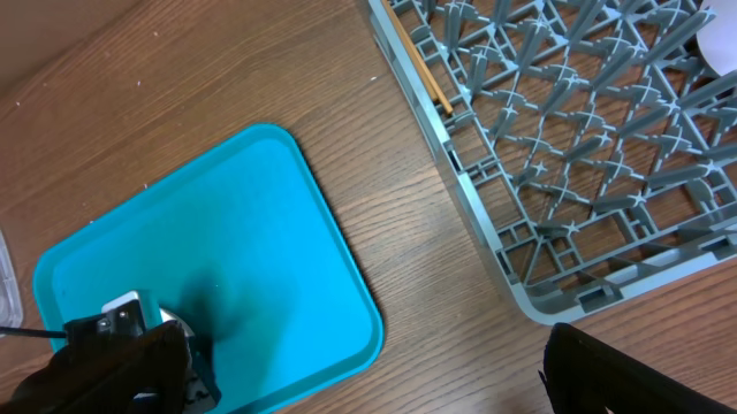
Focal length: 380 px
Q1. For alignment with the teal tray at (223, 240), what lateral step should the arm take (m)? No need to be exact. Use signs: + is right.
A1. -0.17

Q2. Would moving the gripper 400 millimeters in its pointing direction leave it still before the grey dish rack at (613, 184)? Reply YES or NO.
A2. NO

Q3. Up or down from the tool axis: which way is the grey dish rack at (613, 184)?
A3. down

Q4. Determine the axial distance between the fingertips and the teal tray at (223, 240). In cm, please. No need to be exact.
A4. 32

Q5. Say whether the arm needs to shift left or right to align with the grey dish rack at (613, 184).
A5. right

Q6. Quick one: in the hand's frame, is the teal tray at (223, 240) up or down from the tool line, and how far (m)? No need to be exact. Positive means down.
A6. 0.16

